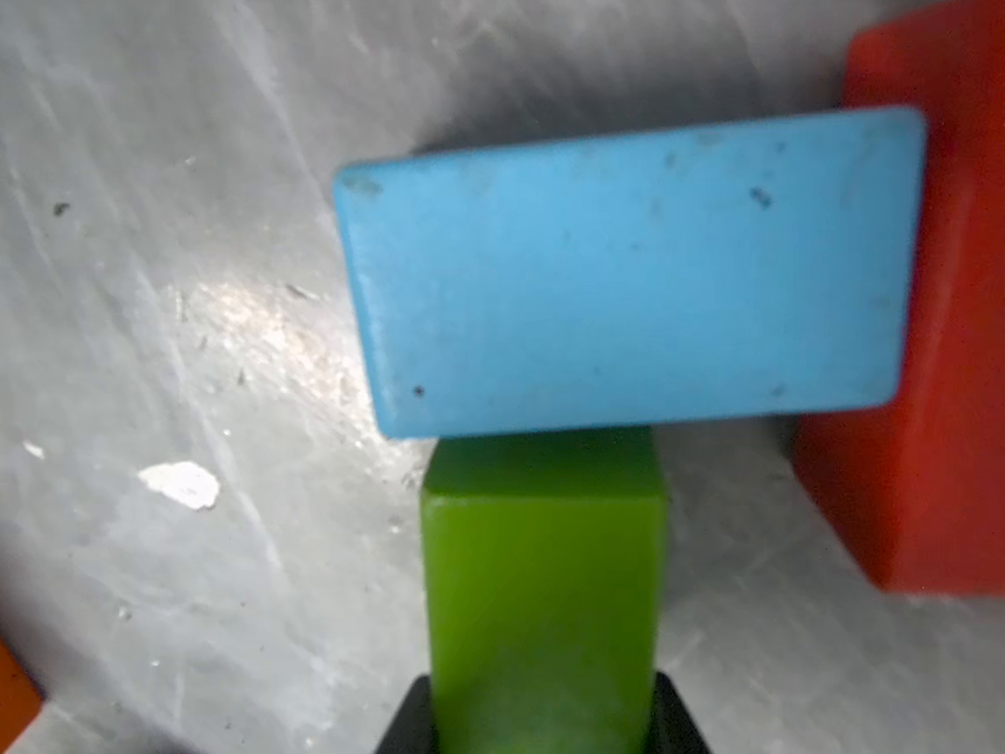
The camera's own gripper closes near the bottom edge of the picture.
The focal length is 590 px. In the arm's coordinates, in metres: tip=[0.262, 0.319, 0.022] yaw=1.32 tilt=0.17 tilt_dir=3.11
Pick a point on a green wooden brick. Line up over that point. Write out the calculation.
Green wooden brick: pixel (540, 508)
Where the gripper would land: (516, 712)
Gap right in the picture ≈ 0.002 m
Gap up in the picture ≈ 0.043 m
Picture right, in the arm's axes = (cos(yaw), sin(yaw)) = (cos(1.32), sin(1.32)) = (0.248, 0.969)
Picture up, in the arm's axes = (-sin(yaw), cos(yaw)) = (-0.969, 0.248)
Move = gap right × picture right + gap up × picture up = 0.002 × (0.248, 0.969) + 0.043 × (-0.969, 0.248) = (-0.041, 0.013) m
New position = tip + move = (0.262, 0.319) + (-0.041, 0.013) = (0.221, 0.332) m
Distance to move = √((-0.041)² + 0.013²) = 0.043 m
Already lined up (within 0.02 m)? 0.043 ≥ 0.02, so no
